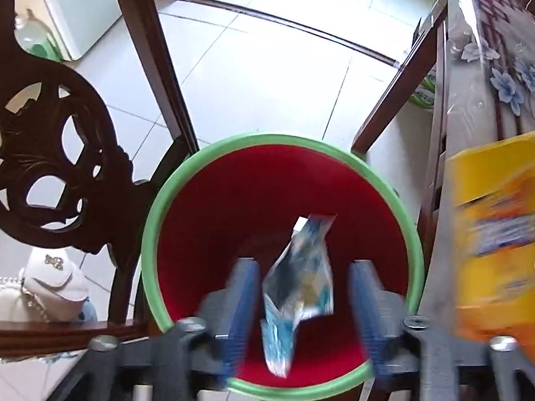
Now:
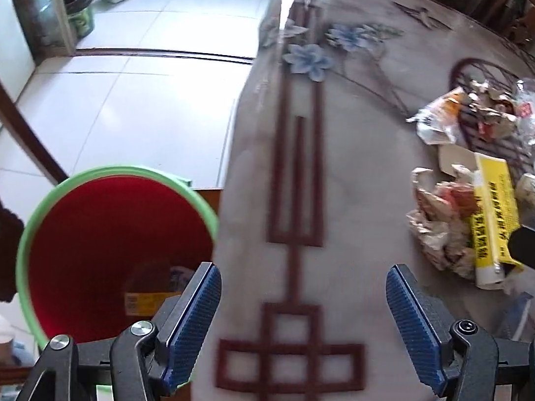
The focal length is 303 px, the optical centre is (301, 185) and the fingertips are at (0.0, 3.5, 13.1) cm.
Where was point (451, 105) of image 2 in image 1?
out of view
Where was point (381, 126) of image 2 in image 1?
out of view
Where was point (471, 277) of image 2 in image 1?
out of view
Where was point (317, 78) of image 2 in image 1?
[516, 112]
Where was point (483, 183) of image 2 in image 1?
out of view
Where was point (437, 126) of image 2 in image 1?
out of view
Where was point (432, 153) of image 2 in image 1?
out of view
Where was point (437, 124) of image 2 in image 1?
out of view
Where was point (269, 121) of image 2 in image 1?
[490, 144]
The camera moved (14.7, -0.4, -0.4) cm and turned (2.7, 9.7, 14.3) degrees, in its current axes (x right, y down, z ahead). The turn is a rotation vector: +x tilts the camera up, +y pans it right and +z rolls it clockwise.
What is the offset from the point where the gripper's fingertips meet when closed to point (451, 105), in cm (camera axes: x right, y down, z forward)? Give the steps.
In image 1: out of view, so can't triangulate
Estimated depth ~ 28.9 cm
Right of the camera ~ 16.1 cm
Down from the camera ~ -8.6 cm
Offset = (right, down, depth) - fingertips = (16.1, -8.6, 28.9) - (0.0, 3.5, 13.1) = (16.1, -12.1, 15.8) cm
Between the fingers? no
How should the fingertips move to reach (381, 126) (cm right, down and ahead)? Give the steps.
In image 1: out of view, so can't triangulate
Estimated depth ~ 29.9 cm
Right of the camera ~ 8.2 cm
Down from the camera ~ -6.1 cm
Offset = (right, down, depth) - fingertips = (8.2, -6.1, 29.9) - (0.0, 3.5, 13.1) = (8.2, -9.6, 16.8) cm
Between the fingers? no
